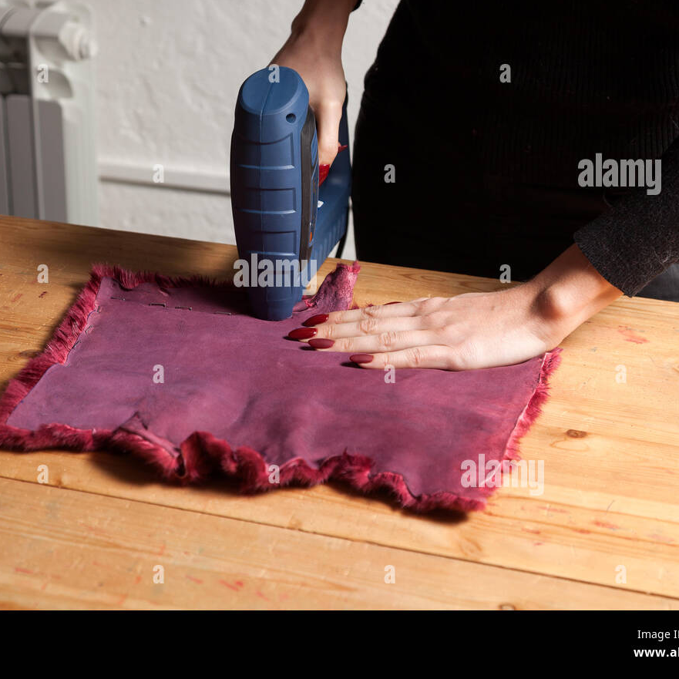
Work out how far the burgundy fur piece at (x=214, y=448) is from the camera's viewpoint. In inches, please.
31.2
